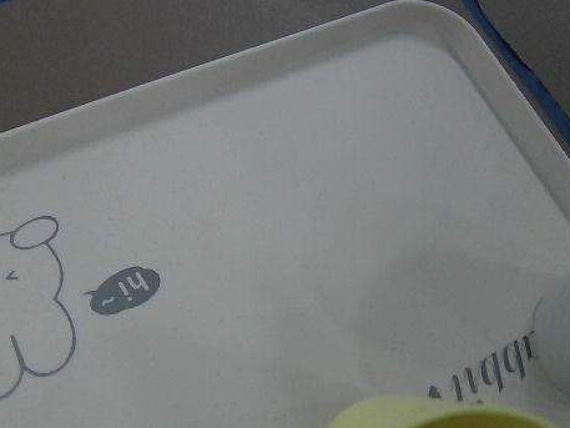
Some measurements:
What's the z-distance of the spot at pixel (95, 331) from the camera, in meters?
0.223 meters
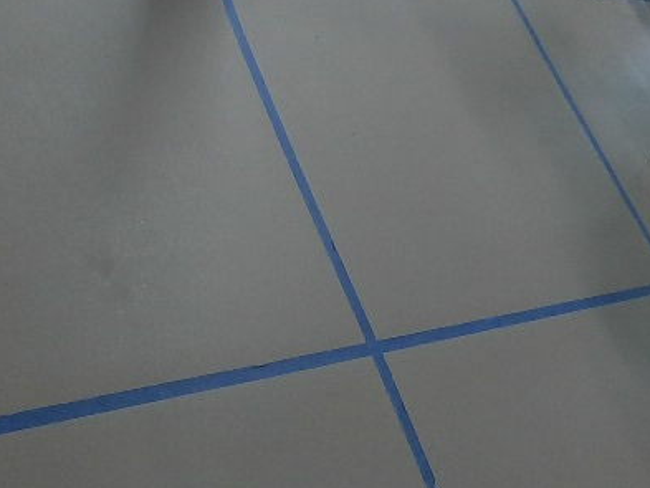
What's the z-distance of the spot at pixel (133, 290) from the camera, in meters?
0.473 meters
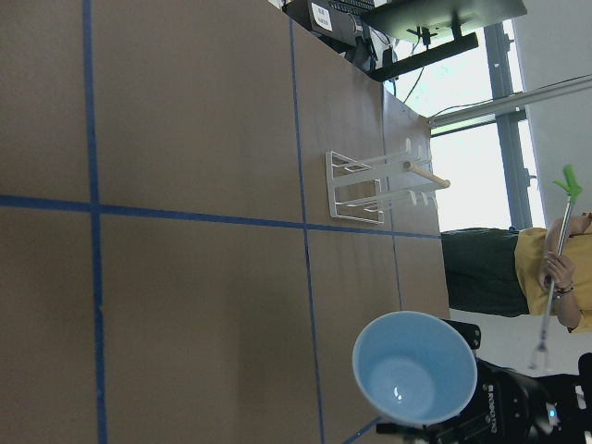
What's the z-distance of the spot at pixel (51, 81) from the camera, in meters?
0.432 meters
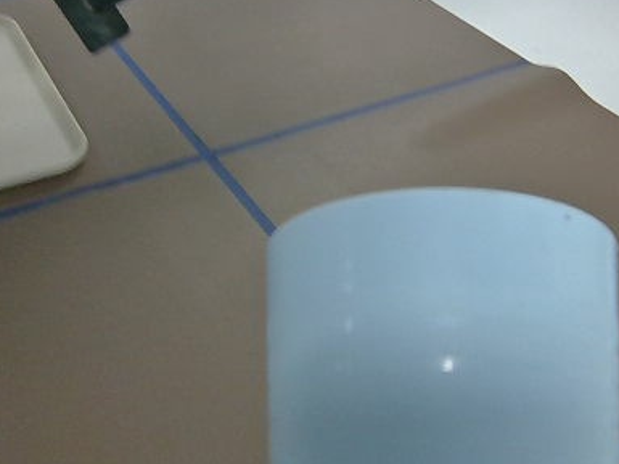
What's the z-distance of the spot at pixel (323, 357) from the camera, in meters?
0.123 meters
